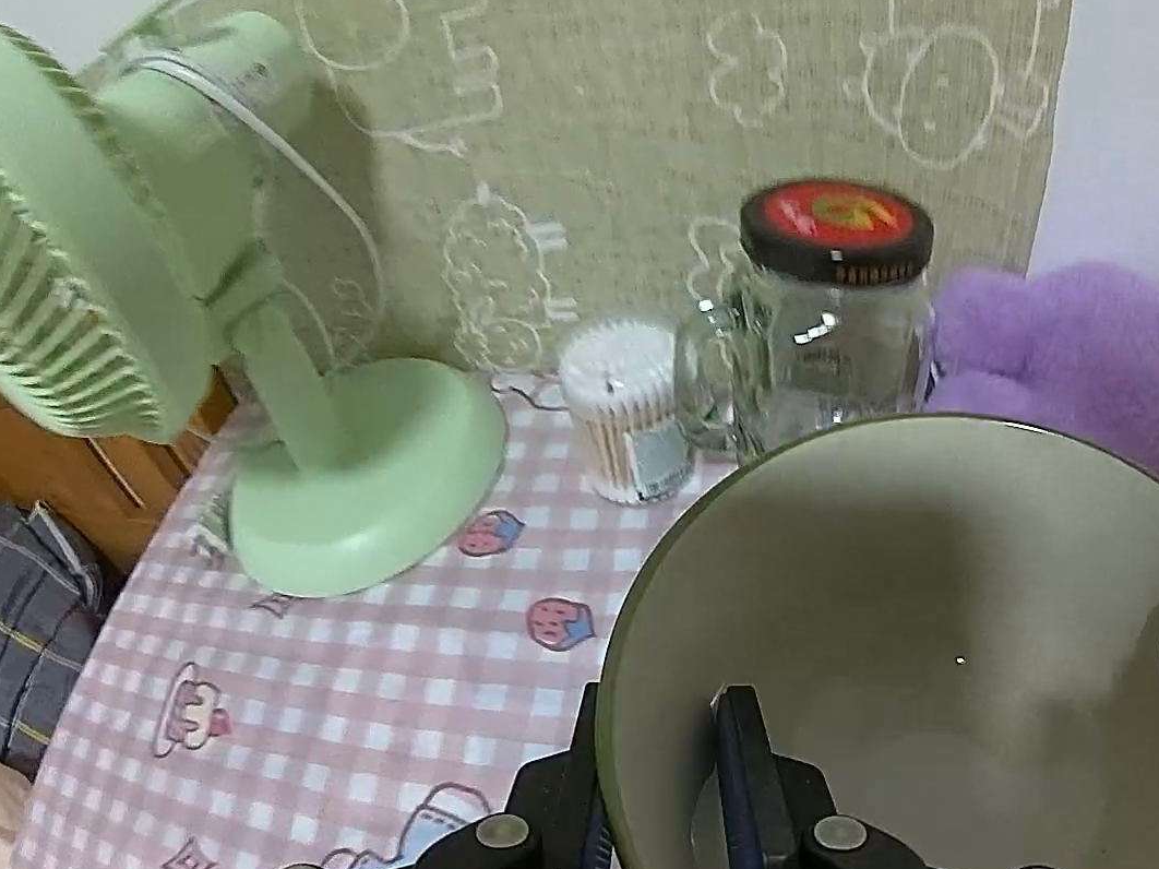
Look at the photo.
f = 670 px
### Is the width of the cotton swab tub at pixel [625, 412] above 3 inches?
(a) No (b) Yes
a

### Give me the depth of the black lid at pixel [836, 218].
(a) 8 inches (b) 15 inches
a

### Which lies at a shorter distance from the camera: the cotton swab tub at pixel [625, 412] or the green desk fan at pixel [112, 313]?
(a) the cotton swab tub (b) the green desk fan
b

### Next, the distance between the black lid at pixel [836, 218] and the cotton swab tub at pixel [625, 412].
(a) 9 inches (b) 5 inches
b

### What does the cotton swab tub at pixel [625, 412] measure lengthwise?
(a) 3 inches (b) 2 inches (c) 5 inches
a

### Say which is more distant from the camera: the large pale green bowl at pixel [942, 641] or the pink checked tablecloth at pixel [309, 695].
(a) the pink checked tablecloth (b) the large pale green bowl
a

